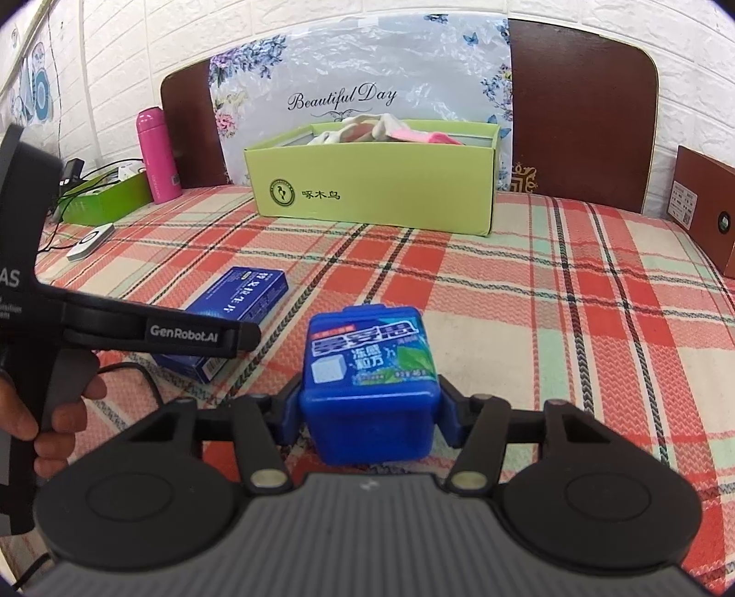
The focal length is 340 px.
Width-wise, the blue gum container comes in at 4.8 cm.
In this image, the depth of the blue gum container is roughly 11.4 cm.
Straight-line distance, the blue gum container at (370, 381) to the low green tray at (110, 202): 66.1 cm.
